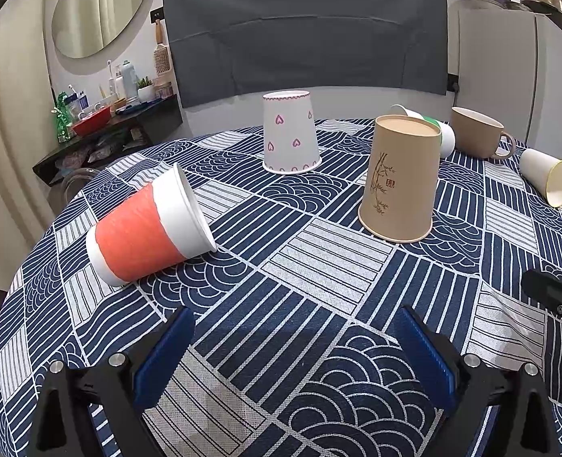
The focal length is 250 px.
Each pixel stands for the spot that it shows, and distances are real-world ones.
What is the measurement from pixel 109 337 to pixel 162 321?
48 mm

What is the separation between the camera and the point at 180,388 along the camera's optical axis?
0.363ft

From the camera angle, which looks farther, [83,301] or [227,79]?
[227,79]

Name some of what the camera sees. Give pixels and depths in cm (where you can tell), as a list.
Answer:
- red bowl [92,121]
- white fridge [536,76]
- orange-banded paper cup [149,230]: 14.6 cm
- brown paper cup [401,185]: 15.8 cm

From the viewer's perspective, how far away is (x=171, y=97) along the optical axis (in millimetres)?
820

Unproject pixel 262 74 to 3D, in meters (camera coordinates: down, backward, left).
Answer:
(-0.595, -0.824, 0.079)

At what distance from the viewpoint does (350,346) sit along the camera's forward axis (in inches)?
4.87

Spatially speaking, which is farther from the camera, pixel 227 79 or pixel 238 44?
pixel 227 79

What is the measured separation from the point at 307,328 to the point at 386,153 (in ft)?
0.41

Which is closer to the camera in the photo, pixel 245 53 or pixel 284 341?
pixel 284 341

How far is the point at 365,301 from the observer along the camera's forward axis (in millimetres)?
146

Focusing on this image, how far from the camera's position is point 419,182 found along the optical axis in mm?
153

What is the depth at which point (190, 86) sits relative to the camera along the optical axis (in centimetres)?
84.0

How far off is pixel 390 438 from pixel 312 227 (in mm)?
166

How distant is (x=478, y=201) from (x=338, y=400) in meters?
0.25

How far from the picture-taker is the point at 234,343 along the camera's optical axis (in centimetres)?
13.3

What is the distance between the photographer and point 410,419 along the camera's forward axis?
8.4 cm

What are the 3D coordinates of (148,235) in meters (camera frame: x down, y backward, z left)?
(0.004, -0.146, 0.087)
